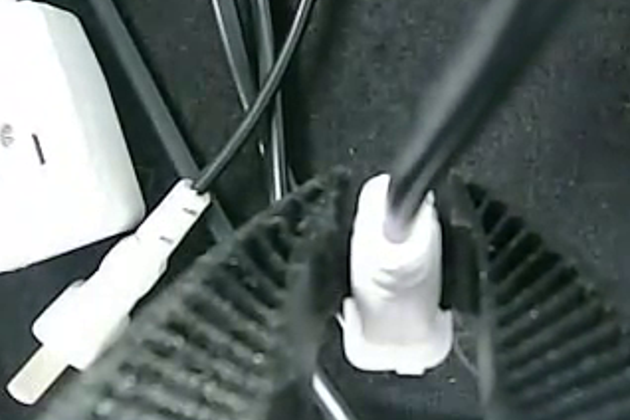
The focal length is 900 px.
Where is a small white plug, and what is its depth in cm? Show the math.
Location: (395, 325)
Opposite edges: (351, 275), (440, 275)
Apparent size = 440 - 351 = 89 px
True size: about 1.2 cm
Distance from the camera = focal length * true size / apparent size = 900 * 1.2 / 89 = 12.1 cm
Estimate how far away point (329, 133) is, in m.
0.185
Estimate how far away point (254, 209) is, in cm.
18.7
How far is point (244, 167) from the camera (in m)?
0.187
